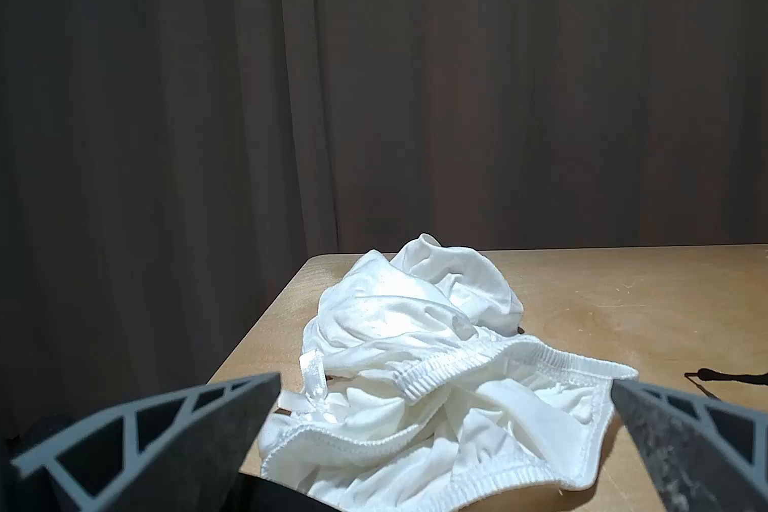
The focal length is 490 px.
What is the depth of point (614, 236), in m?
1.10
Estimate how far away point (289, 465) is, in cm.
21.0
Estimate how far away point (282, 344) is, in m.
0.34
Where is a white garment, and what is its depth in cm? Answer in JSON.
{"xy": [442, 408], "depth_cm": 22.8}
